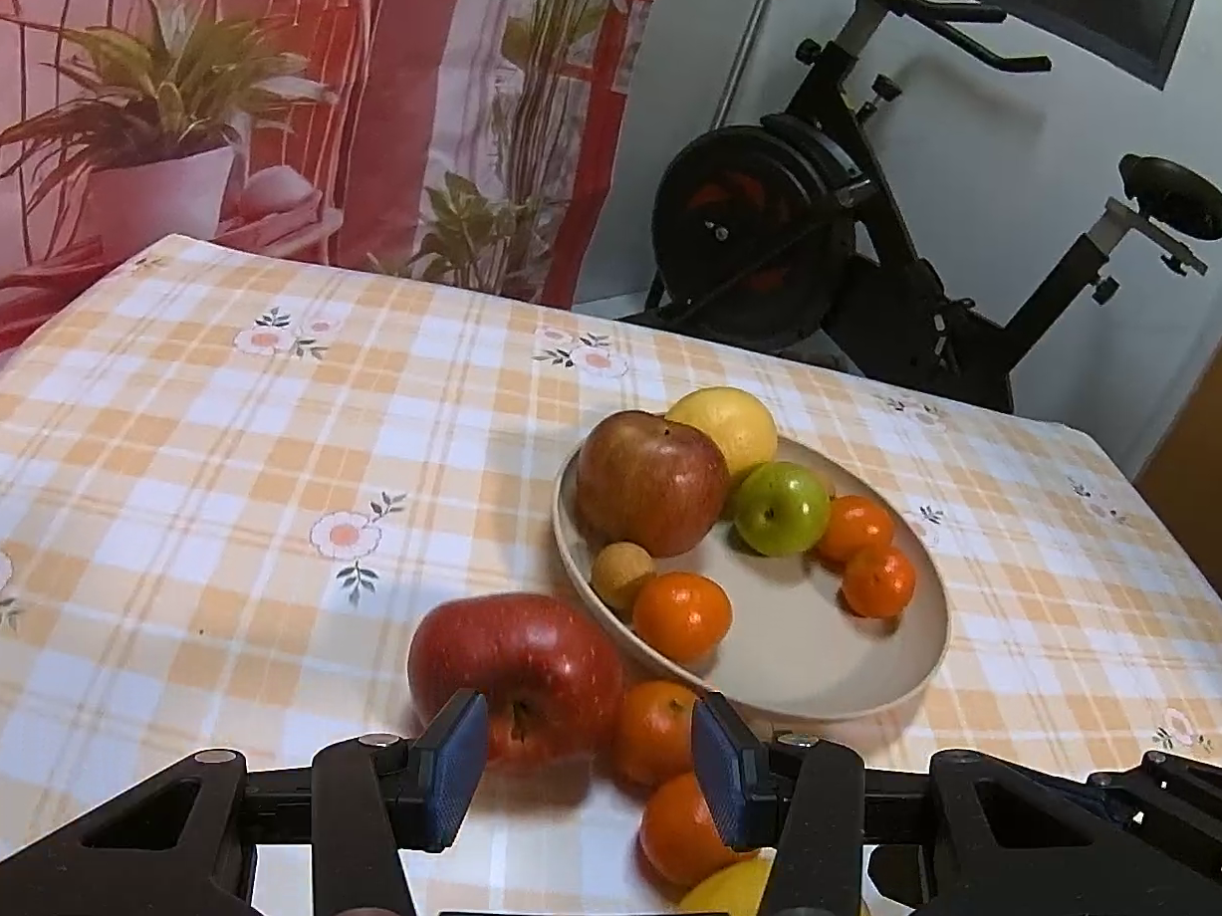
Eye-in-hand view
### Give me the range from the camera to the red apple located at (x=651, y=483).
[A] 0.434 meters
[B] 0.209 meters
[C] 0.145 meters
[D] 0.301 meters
D

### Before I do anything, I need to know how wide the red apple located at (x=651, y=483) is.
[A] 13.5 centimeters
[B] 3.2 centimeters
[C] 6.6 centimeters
C

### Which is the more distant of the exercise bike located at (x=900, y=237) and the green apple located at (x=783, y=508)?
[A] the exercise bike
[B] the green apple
A

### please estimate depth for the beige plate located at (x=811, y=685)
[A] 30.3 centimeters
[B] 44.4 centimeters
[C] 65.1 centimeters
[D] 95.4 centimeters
A

